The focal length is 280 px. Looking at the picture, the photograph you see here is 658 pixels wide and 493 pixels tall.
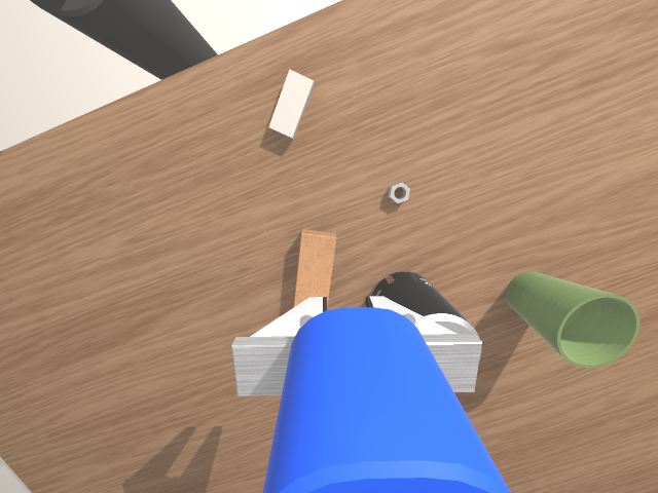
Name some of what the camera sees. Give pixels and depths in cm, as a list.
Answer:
- cup (585, 329): 28.8 cm
- nut (403, 196): 29.9 cm
- block (291, 104): 26.9 cm
- box (315, 265): 29.7 cm

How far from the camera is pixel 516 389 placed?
0.371 m

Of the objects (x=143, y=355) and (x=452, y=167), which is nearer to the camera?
(x=452, y=167)

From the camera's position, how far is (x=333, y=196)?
0.998 ft

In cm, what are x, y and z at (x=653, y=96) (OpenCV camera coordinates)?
(32.8, -15.2, 28.8)

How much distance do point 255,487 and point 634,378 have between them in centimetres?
52.9

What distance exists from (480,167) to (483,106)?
2.36 inches

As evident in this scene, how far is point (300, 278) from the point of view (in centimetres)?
30.1

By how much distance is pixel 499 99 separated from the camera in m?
0.285

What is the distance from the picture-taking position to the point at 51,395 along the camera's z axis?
35.5 cm

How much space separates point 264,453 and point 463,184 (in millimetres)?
424

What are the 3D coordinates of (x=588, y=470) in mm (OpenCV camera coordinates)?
(372, 322, 408)

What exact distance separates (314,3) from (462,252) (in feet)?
3.384

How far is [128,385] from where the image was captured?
0.354 m

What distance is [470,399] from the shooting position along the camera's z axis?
372 mm

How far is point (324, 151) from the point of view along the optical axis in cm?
29.3

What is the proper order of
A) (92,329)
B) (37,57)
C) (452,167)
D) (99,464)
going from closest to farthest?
1. (452,167)
2. (92,329)
3. (99,464)
4. (37,57)
